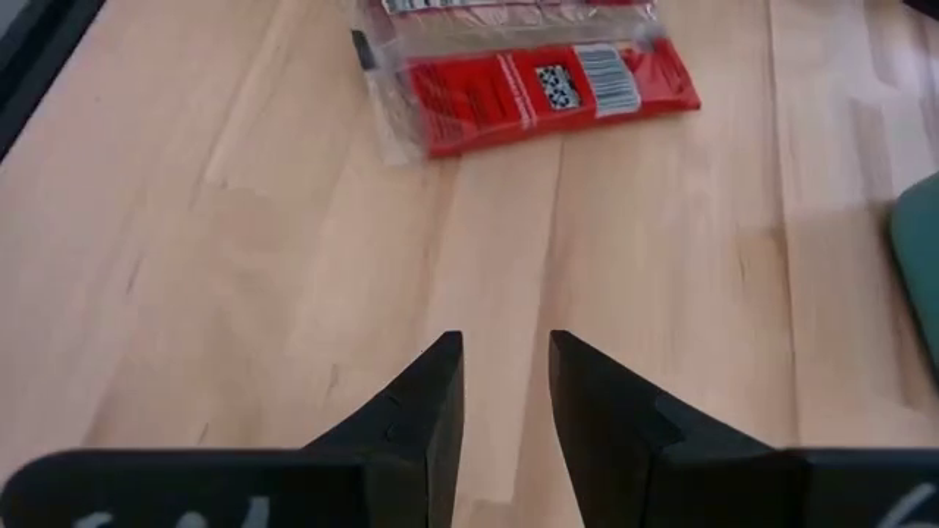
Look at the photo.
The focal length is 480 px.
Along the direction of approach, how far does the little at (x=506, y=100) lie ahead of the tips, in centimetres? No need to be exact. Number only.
12
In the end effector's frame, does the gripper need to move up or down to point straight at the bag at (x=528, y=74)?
up
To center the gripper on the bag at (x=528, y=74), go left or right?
right
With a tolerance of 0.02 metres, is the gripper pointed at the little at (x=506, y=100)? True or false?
false
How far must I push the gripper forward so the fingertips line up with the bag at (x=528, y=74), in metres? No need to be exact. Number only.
0.14
